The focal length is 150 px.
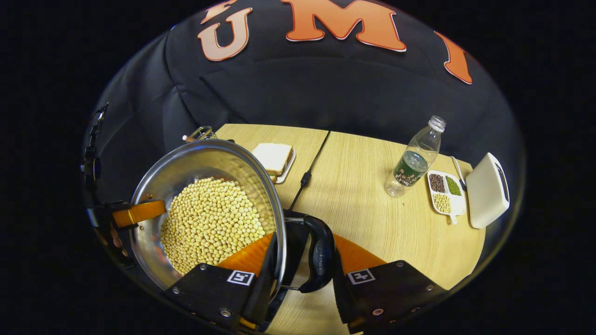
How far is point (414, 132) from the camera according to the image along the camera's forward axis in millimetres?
432

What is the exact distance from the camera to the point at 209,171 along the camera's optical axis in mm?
214

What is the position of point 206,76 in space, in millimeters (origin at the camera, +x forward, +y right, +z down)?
(486, -463, -539)

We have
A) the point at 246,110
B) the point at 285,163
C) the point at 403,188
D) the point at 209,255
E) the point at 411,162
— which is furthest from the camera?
the point at 246,110

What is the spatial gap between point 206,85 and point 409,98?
91.4cm

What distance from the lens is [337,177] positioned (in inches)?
14.45

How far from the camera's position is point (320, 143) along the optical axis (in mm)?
465

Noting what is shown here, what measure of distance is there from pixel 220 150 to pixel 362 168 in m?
0.34

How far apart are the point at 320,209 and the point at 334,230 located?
6.1cm

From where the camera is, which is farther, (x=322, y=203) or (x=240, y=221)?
(x=322, y=203)

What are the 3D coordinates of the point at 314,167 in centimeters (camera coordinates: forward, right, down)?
(39.7, 4.4, -1.1)

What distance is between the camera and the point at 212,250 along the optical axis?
155mm

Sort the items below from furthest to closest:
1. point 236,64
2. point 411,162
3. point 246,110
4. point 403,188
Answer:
point 246,110 > point 236,64 > point 403,188 > point 411,162

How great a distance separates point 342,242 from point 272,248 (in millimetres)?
61

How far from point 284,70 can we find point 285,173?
415mm

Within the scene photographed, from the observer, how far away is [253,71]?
0.44 m

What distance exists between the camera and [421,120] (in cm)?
38.1

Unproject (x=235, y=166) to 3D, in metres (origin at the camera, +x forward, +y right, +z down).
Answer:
(0.188, -0.085, -0.006)

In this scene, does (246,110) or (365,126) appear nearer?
(365,126)

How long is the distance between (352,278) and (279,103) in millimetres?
634

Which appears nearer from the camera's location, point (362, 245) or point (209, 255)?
point (209, 255)

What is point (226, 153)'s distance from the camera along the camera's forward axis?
0.17 m

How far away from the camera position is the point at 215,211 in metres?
0.20
